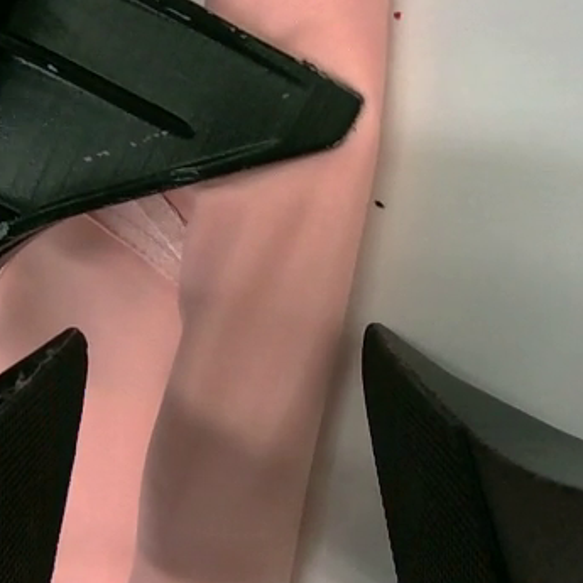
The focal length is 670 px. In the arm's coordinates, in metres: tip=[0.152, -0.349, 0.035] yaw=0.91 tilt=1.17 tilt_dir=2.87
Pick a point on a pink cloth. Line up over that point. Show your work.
Pink cloth: at (208, 294)
Where the gripper would land: (236, 339)
Error right in the image ≈ -0.007 m
Error up in the image ≈ 0.010 m
Image right, in the arm's axes = (cos(yaw), sin(yaw)) = (cos(0.91), sin(0.91)) = (0.614, 0.790)
Image up, in the arm's axes = (-sin(yaw), cos(yaw)) = (-0.790, 0.614)
Move = error right · image right + error up · image up = -0.007 · (0.614, 0.790) + 0.010 · (-0.790, 0.614) = (-0.012, 0.001) m
New position = tip + move = (0.152, -0.349) + (-0.012, 0.001) = (0.140, -0.348) m
Length of the move = √((-0.012)² + 0.001²) = 0.012 m
Already lined up (within 0.02 m)? 0.012 < 0.02, so yes
